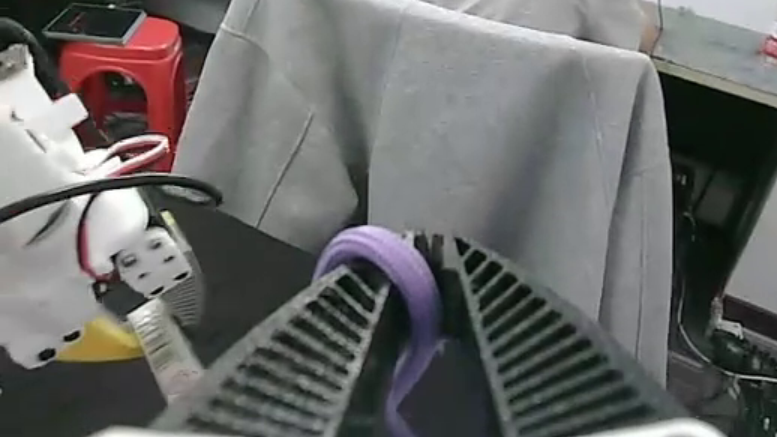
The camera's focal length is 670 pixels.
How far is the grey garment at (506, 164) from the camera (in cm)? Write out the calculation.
True span: about 56.5 cm
Opposite edges: (210, 55), (671, 225)
Span in the image = sqrt((671 - 210)^2 + (225 - 55)^2) = 491 px
Depth = focal length * true span / span in the image = 670 * 56.5 / 491 = 77.1 cm
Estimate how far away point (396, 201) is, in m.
0.765
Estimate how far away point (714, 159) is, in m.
1.881
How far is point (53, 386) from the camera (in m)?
0.503
